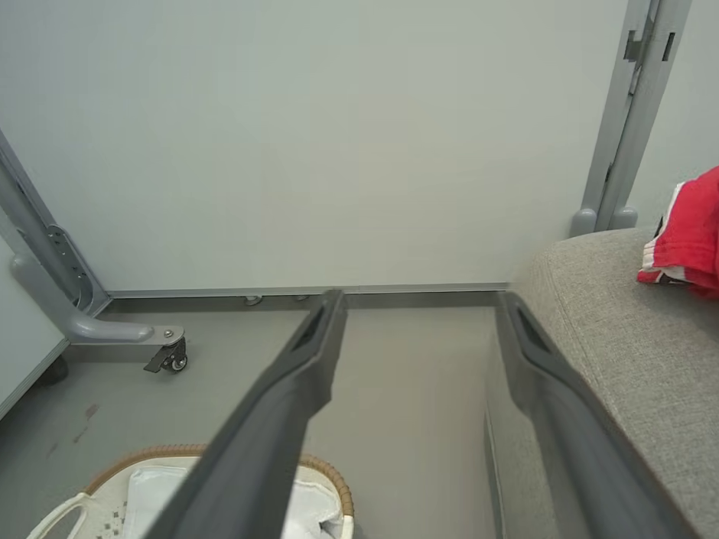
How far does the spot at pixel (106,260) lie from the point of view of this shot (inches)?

31.2 inches

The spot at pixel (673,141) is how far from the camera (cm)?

51.5 centimetres

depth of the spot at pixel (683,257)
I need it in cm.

22.1 centimetres

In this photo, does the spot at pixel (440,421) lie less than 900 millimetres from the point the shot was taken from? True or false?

True

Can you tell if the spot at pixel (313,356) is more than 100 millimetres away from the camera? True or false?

False

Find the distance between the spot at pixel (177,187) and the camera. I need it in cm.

67.7 centimetres

